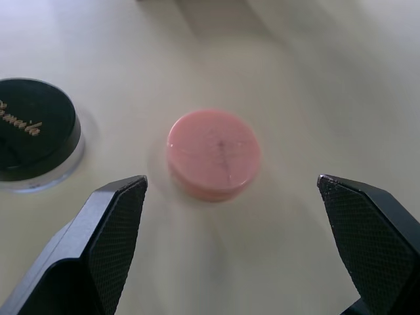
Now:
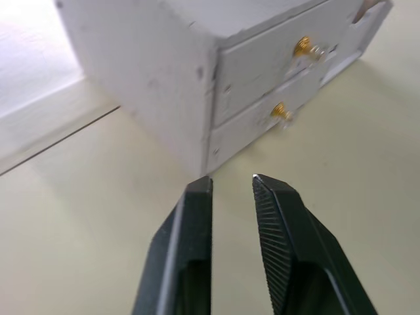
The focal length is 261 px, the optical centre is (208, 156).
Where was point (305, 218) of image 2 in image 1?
on the gripper
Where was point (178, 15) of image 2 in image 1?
out of view
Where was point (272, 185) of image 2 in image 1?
on the gripper
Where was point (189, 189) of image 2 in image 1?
on the gripper
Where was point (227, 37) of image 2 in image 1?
out of view
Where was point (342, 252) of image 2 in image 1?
on the gripper
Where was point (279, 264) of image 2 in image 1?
on the gripper
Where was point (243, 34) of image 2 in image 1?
out of view
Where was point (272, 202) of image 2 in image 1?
on the gripper
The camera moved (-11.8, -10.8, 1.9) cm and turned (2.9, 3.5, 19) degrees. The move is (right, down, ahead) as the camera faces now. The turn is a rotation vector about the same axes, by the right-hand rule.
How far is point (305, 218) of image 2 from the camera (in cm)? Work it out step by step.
Same point in image 1: it moves with the camera, so can't triangulate
Depth by eye: about 6.7 cm
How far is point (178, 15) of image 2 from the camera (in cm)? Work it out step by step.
Same point in image 1: out of view, so can't triangulate
Depth by eye: about 11.6 cm
